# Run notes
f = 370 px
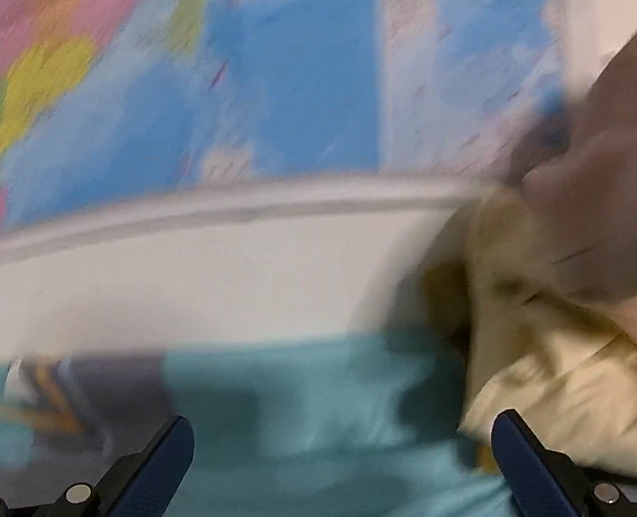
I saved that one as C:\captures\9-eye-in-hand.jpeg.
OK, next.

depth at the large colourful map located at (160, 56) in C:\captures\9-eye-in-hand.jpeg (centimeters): 19
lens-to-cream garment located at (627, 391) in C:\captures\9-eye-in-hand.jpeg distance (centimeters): 13
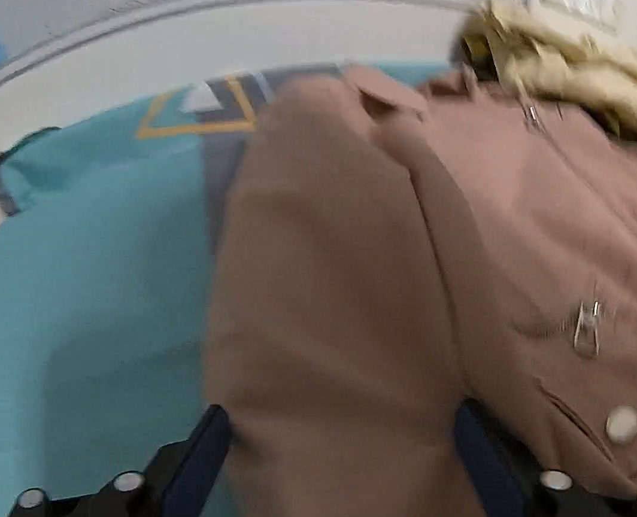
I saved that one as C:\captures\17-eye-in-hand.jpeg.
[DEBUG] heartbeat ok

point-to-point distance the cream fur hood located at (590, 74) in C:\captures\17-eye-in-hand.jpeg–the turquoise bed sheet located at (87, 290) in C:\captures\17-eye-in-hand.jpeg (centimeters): 52
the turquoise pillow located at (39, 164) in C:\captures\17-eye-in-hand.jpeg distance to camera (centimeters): 32
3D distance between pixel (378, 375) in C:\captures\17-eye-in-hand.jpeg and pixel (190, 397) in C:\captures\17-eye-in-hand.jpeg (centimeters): 7
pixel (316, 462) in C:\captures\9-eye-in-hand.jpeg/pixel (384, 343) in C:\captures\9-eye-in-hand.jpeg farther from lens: pixel (384, 343) in C:\captures\9-eye-in-hand.jpeg
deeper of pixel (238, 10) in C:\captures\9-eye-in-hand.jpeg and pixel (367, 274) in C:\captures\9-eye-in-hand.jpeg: pixel (367, 274) in C:\captures\9-eye-in-hand.jpeg
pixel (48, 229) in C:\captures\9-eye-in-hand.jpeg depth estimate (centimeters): 21
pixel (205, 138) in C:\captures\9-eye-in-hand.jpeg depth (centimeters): 21
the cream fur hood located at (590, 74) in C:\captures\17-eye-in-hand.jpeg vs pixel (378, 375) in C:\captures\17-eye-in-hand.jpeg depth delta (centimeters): 20
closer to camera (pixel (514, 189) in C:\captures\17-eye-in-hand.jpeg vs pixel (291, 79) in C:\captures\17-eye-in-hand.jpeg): pixel (514, 189) in C:\captures\17-eye-in-hand.jpeg
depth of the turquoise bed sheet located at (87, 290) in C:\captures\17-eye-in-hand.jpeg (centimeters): 18
